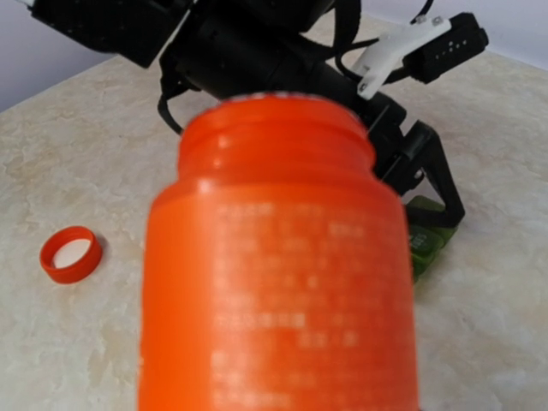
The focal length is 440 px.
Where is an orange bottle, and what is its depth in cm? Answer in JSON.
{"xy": [278, 282], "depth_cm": 5.9}
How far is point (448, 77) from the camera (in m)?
0.501
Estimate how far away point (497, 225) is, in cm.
32.3
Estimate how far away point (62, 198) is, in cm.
42.6
